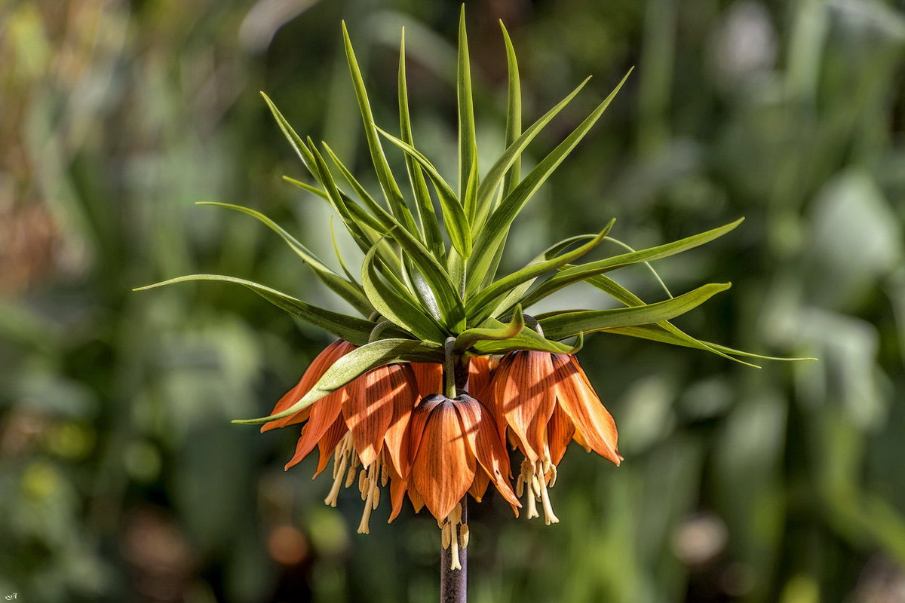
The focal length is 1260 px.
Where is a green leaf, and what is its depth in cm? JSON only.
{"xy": [292, 307], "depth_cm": 41.3}
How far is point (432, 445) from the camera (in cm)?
39.6
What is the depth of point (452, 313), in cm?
41.5
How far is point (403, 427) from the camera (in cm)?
40.4
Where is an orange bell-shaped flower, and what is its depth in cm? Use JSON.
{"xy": [549, 417], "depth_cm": 41.8}
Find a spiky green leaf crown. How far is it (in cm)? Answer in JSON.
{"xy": [471, 249], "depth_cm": 43.2}
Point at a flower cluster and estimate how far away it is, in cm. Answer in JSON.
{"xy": [449, 430], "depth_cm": 39.3}
